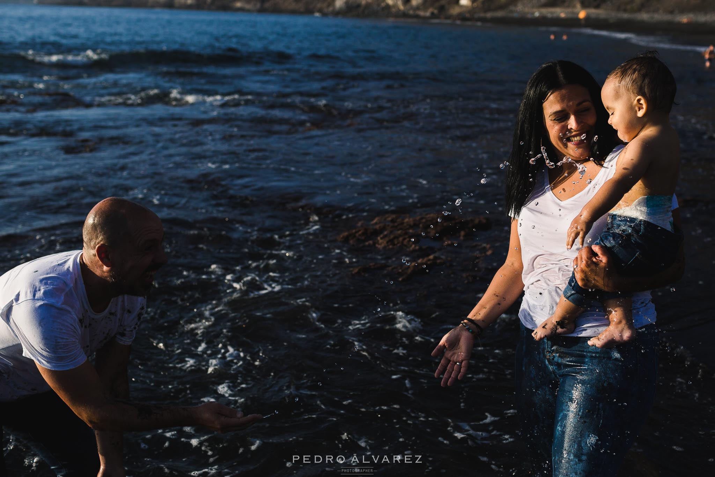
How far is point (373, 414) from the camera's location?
4.91 m

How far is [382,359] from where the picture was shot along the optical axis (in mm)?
5711

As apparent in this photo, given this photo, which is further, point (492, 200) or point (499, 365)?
point (492, 200)

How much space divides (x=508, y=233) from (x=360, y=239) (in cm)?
225

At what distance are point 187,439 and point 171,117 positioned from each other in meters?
14.5

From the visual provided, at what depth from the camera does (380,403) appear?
199 inches

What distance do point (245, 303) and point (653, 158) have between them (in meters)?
5.00

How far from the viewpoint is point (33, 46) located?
38.0m

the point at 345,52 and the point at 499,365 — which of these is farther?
the point at 345,52

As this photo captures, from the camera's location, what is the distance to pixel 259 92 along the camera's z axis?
22797mm

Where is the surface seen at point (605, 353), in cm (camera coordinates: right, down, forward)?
(114, 53, 262)

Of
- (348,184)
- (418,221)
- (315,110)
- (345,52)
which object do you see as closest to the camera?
(418,221)

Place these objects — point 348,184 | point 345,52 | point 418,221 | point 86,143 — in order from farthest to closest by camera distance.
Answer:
point 345,52
point 86,143
point 348,184
point 418,221

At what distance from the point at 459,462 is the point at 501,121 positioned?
550 inches

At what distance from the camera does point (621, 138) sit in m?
2.91

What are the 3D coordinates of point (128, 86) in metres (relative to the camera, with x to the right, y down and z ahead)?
(-9.34, -6.21, 23.36)

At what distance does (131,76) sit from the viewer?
2670 cm

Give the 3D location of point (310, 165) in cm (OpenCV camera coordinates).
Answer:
(-101, -159, 1239)

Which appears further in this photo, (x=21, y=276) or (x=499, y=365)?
(x=499, y=365)

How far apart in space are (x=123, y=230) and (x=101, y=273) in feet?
0.85

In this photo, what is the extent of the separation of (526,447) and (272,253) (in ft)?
18.0

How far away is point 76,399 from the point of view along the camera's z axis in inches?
111

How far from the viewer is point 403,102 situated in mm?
20281
